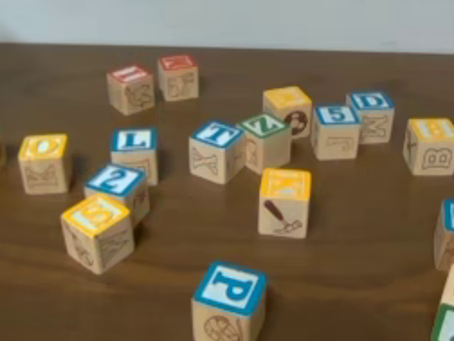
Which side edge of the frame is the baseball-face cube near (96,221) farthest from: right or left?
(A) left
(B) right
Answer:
B
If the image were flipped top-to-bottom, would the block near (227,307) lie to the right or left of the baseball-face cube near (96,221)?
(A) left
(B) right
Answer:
B
